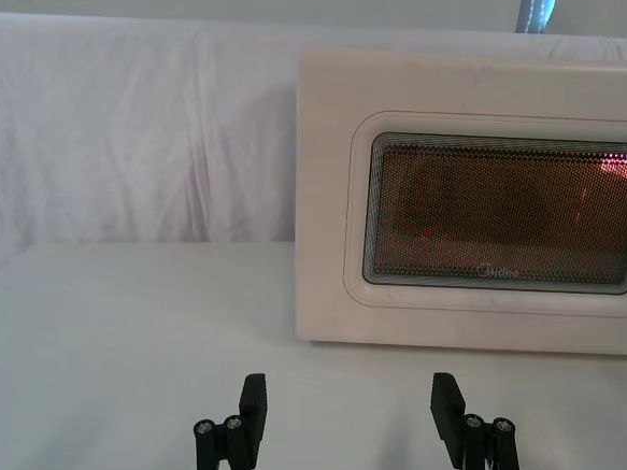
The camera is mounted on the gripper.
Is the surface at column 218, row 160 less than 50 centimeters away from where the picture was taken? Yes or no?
No
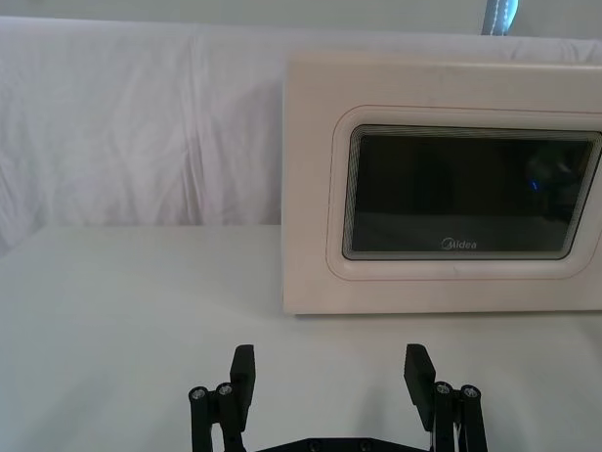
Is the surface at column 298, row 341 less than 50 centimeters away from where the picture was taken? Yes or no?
Yes
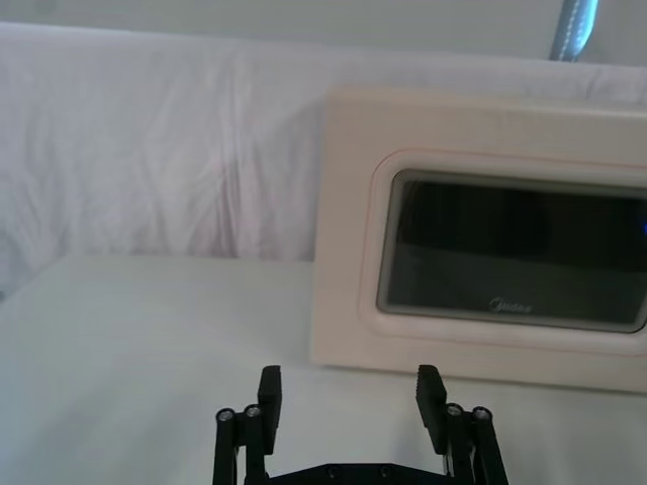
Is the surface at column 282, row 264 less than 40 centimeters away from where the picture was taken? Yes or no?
No
